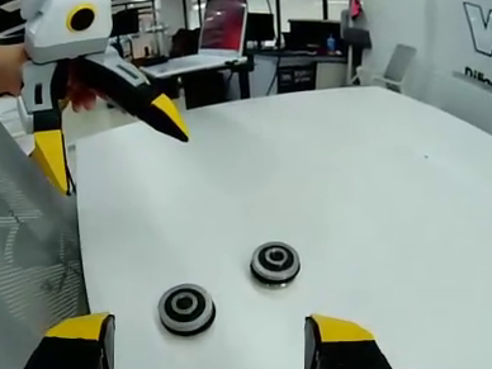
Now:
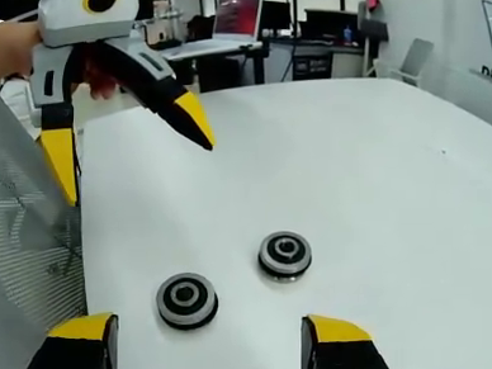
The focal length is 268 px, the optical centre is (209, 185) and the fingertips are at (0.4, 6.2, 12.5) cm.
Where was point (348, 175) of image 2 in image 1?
[333, 185]
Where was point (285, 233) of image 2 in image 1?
[275, 244]
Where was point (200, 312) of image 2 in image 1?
[199, 319]
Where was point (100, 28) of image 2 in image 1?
[81, 45]
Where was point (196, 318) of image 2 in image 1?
[195, 325]
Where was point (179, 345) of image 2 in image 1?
[180, 351]
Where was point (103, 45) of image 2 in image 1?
[84, 60]
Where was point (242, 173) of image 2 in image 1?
[230, 186]
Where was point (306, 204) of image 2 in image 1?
[293, 215]
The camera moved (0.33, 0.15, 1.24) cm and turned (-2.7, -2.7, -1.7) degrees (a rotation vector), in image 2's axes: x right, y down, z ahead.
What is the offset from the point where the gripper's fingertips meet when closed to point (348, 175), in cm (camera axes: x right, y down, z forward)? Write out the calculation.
In image 1: (333, 185)
Lens distortion: too large to triangulate
Depth by eye ~ 31.3 cm
Right of the camera ~ 17.8 cm
Down from the camera ~ -1.3 cm
From the fingertips = (right, down, depth) - fingertips = (17.8, -1.3, 31.3) - (0.4, 6.2, 12.5) = (17.4, -7.5, 18.8) cm
Between the fingers? no
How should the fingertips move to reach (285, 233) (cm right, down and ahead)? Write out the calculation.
In image 1: (275, 244)
Lens distortion: small
Corrected for the turn = (275, 244) rotated by (2.7, 2.7, 1.7) degrees = (286, 234)
Shift in x = 286 - 285 = 1 px, too small to triangulate
Depth by eye ~ 21.6 cm
Right of the camera ~ 6.4 cm
Down from the camera ~ 4.0 cm
From the fingertips = (right, down, depth) - fingertips = (6.4, 4.0, 21.6) - (0.4, 6.2, 12.5) = (6.0, -2.2, 9.1) cm
Between the fingers? no
